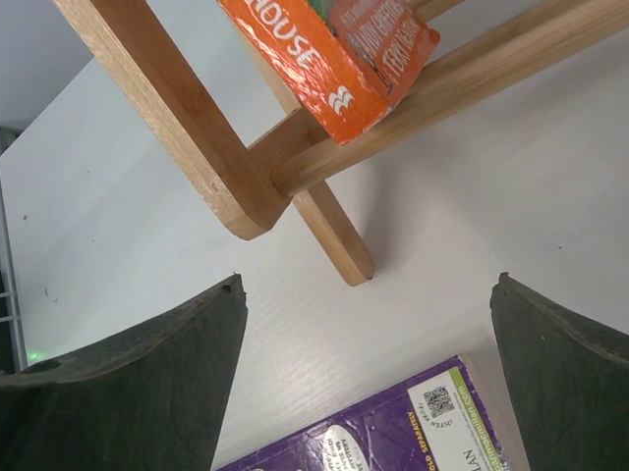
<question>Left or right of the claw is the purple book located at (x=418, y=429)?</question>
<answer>right</answer>
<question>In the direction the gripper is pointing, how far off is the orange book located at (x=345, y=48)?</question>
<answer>roughly 45 mm</answer>
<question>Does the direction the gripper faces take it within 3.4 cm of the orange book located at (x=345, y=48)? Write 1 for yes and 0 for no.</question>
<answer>0</answer>
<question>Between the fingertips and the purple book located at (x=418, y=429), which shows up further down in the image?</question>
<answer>the purple book located at (x=418, y=429)</answer>
